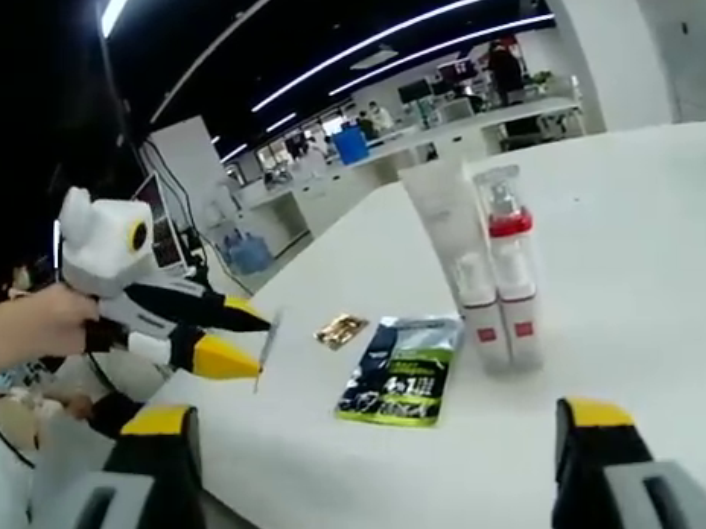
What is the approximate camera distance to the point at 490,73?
311.8 centimetres

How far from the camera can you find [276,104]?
5.052 meters

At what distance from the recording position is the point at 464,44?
4.267 metres

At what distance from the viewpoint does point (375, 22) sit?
3.467m

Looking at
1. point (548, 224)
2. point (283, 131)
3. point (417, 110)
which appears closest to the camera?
point (548, 224)

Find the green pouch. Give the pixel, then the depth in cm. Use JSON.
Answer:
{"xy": [400, 367], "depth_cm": 32.1}

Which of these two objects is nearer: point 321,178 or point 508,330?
point 508,330

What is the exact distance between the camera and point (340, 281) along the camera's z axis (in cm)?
59.9

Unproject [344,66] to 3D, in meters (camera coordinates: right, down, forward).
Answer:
(-0.201, -3.428, 4.759)

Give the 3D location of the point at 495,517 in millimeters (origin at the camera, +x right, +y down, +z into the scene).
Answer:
(89, 167, 144)

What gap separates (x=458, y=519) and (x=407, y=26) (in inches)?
205.77

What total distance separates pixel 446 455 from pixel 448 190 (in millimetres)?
214

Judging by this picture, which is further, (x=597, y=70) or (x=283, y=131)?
(x=283, y=131)

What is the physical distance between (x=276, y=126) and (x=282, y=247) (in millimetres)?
2583

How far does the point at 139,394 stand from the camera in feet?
4.530

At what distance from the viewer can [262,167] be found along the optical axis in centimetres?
528.6

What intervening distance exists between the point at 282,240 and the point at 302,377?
3713 millimetres

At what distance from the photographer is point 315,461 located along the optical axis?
10.05 inches
